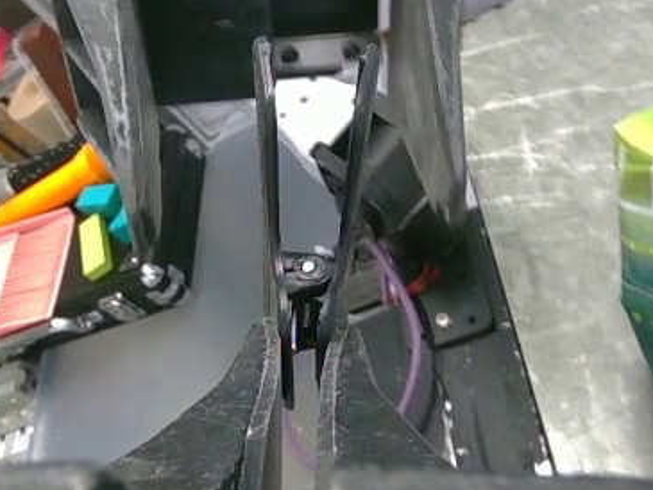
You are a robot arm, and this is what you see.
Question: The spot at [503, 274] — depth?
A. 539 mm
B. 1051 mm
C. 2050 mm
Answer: A.

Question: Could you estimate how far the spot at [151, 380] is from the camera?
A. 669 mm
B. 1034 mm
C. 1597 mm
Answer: A.

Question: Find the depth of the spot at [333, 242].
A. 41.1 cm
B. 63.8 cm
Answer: B.

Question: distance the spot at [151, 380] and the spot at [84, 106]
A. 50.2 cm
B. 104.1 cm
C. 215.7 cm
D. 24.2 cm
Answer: A.

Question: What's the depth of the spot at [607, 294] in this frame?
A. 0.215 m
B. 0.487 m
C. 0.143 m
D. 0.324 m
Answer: B.

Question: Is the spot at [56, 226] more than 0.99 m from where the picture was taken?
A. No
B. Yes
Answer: A.

